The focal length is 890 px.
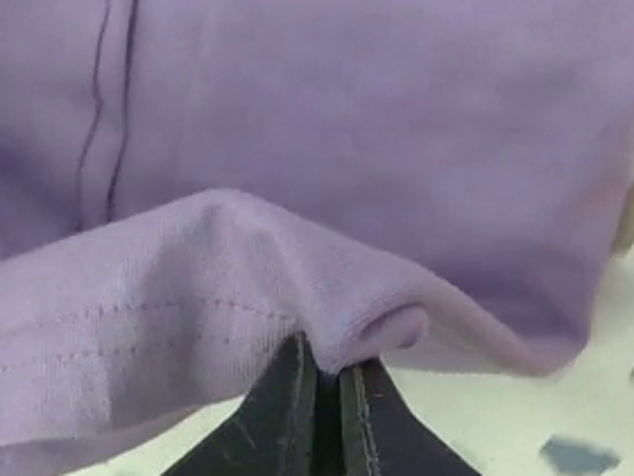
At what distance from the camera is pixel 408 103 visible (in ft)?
0.743

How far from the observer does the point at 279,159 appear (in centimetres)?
24.4

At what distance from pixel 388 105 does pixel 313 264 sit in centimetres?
10.4

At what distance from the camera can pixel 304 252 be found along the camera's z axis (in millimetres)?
135

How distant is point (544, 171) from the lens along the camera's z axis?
21.6cm

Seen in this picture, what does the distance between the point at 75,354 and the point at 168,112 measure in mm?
129

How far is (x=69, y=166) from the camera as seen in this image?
26.2 centimetres

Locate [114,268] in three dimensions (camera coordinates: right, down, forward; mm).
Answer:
(-32, 5, 141)

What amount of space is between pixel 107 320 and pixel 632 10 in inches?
5.39

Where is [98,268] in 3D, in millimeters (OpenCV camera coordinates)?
(-35, 5, 143)

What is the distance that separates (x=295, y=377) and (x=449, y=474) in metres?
0.039

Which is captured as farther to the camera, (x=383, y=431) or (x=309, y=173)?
(x=309, y=173)

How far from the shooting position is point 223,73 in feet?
0.803

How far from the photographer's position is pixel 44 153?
264mm

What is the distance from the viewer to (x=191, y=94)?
25.0 cm

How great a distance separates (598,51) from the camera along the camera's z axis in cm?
20.6

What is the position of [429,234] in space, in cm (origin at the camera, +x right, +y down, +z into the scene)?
(2.9, -0.1, 22.9)

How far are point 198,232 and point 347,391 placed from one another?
0.040 meters

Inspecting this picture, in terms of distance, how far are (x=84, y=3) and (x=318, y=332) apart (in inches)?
6.47
